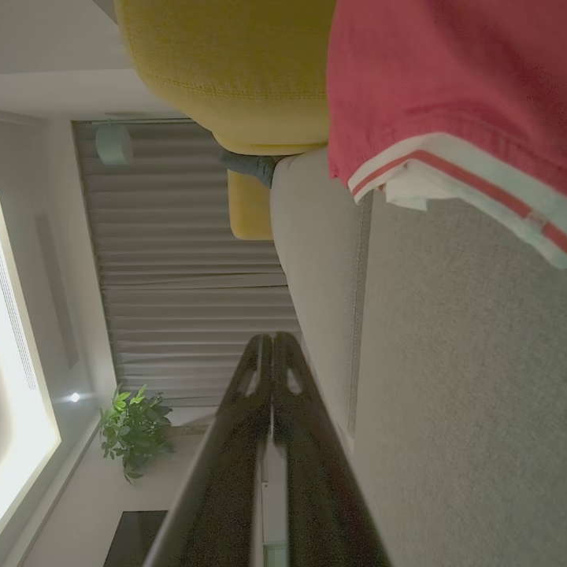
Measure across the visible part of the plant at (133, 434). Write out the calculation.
True size ≈ 57.0 cm
Edge pixels: (102, 436), (167, 432)
Apparent size = √((167 − 102)² + (436 − 432)²) = 65 px
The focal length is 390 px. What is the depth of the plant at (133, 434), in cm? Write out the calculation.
Depth = focal length × true size / apparent size = 390 × 57.0 / 65 = 342.0 cm
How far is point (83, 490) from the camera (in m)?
3.335
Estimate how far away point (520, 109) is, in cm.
10.3
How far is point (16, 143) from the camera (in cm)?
297.9
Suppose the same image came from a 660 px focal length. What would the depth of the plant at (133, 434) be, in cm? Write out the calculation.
Depth = focal length × true size / apparent size = 660 × 57.0 / 65 = 578.8 cm
